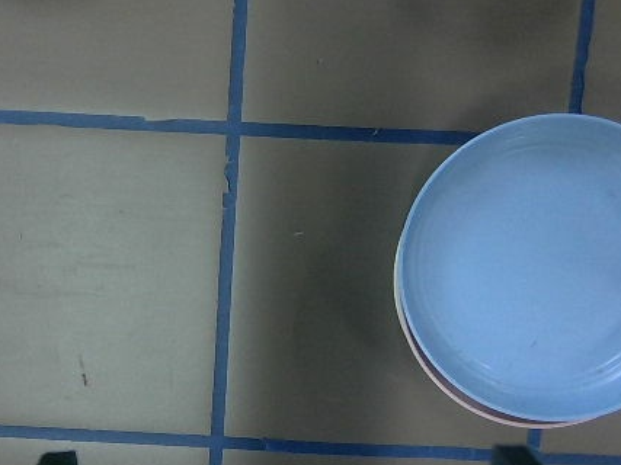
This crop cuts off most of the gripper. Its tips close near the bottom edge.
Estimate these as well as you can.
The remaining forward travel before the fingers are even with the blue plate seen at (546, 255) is 33.1 cm.
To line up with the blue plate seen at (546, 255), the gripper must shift right.
